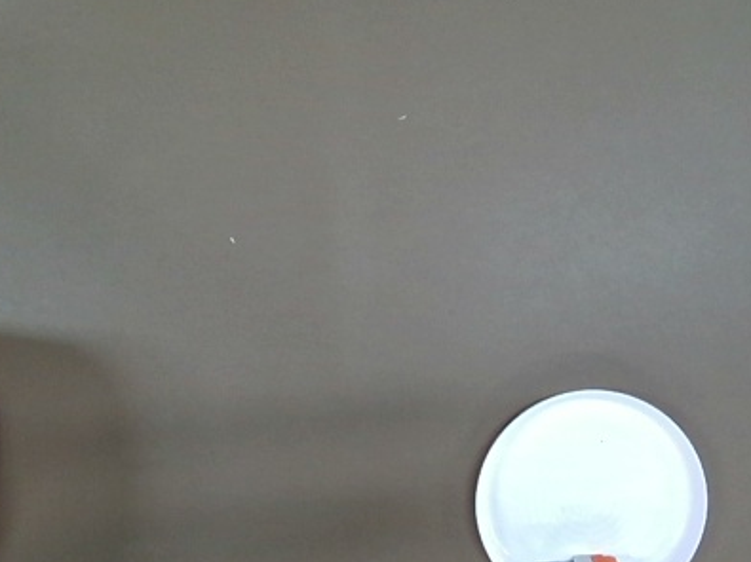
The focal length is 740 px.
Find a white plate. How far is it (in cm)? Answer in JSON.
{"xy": [592, 471], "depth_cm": 59.9}
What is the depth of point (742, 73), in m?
0.569
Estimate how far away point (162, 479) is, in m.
0.611
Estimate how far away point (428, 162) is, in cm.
58.1
